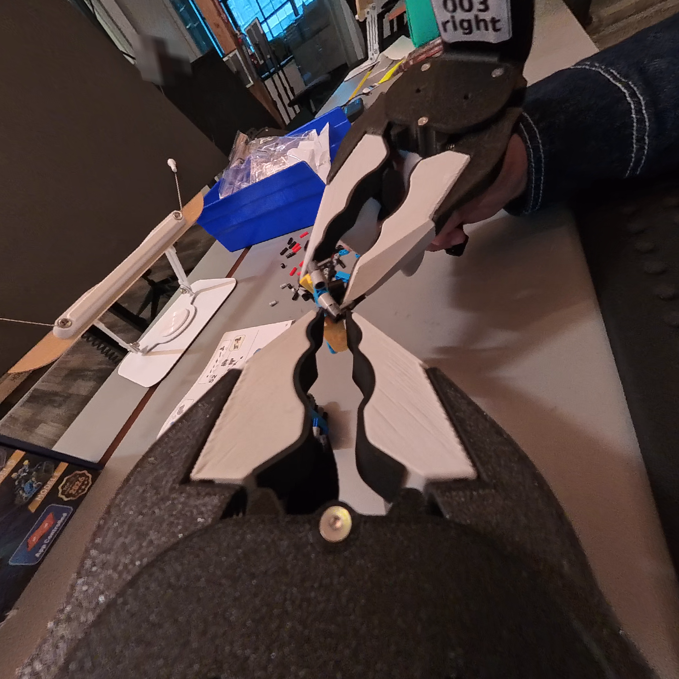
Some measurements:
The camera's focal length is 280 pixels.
**Question:** What distance is there between the point at column 36, row 396 and the point at column 267, row 315 in cm?
**Answer:** 346

**Question:** What distance is there between the point at column 453, row 363 and the point at column 231, row 473 in cm?
**Answer:** 20

**Question:** What distance is there between the point at column 427, row 272 and the point at column 0, row 484 in cm?
**Answer:** 47

**Question:** quick q: the point at column 453, row 363 farther from cam than the point at column 427, row 272?
**Answer:** no

**Question:** Can you see whether the point at column 9, row 599 or the point at column 36, row 396 is farther from the camera?
**Answer:** point at column 36, row 396

**Question:** What is the depth value of the point at column 0, row 484 in cm?
**Answer:** 27

**Question:** If you measured from the camera, would the point at column 231, row 473 or the point at column 267, row 315 be closer?
**Answer:** point at column 231, row 473

